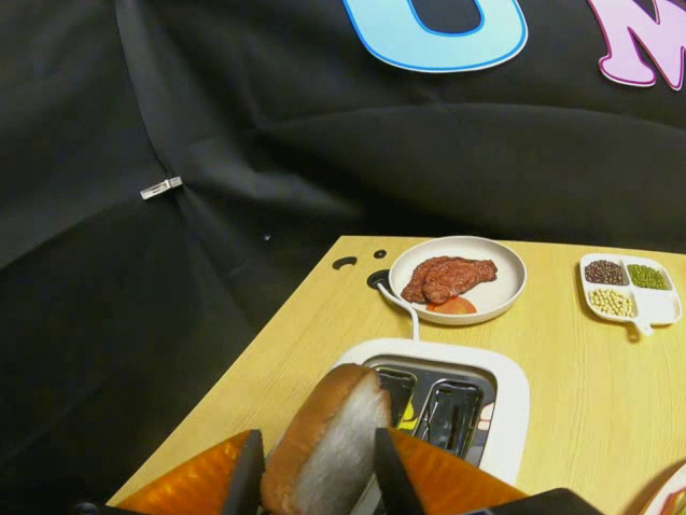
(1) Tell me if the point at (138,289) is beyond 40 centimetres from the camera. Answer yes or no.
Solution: Yes
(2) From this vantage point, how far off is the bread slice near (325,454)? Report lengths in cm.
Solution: About 11.2 centimetres
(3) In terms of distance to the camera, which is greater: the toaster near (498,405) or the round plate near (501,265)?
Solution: The round plate
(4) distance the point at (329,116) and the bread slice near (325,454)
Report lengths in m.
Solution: About 0.661 metres
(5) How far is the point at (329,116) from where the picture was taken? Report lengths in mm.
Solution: About 639 millimetres
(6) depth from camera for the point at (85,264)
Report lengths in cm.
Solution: About 59.4 centimetres
